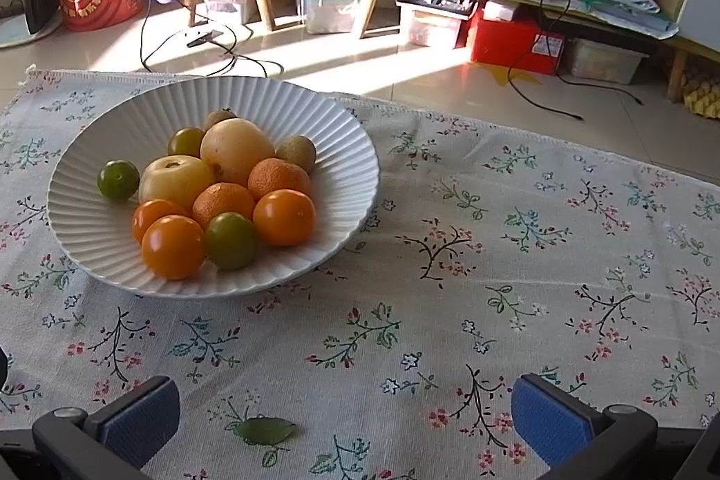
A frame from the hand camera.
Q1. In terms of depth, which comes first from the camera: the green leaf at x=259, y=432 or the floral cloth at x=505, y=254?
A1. the green leaf

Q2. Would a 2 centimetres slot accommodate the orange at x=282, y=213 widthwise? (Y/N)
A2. N

